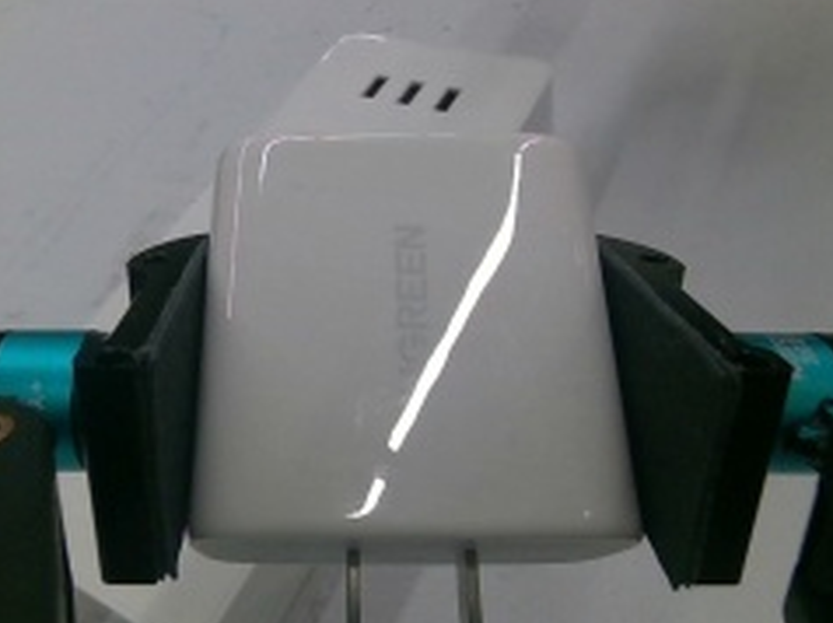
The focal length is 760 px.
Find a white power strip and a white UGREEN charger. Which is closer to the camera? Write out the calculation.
White power strip: pixel (386, 85), depth ~ 26.9 cm
White UGREEN charger: pixel (414, 439), depth ~ 8.7 cm
Comparison: 8.7 < 26.9
Answer: white UGREEN charger
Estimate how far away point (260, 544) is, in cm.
8.5
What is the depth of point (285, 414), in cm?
8.9
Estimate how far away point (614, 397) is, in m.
0.09
